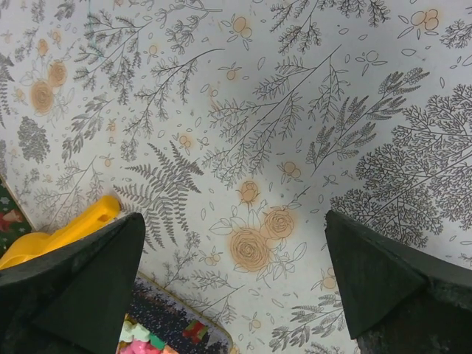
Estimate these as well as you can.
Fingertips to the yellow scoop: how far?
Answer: 33.3 centimetres
